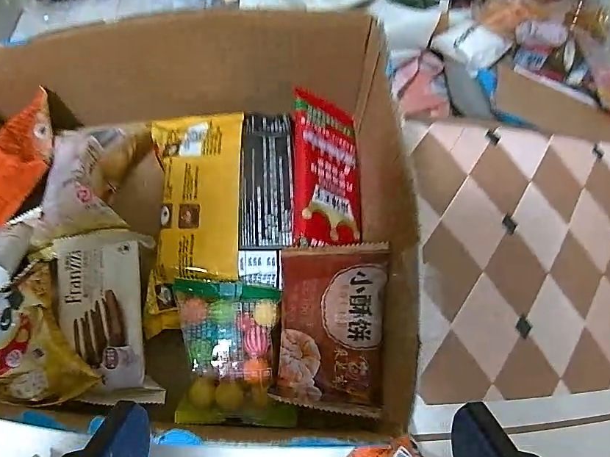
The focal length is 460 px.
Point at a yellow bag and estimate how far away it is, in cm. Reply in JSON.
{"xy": [198, 195], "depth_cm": 27.9}
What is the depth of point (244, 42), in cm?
27.1
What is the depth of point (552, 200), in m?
0.334
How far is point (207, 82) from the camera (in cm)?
30.4
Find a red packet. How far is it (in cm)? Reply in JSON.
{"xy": [325, 177], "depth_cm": 29.3}
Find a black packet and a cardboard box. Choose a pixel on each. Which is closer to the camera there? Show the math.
Black packet: pixel (266, 188), depth ≈ 28.3 cm
Cardboard box: pixel (395, 199), depth ≈ 23.4 cm
Comparison: 23.4 < 28.3
Closer: cardboard box
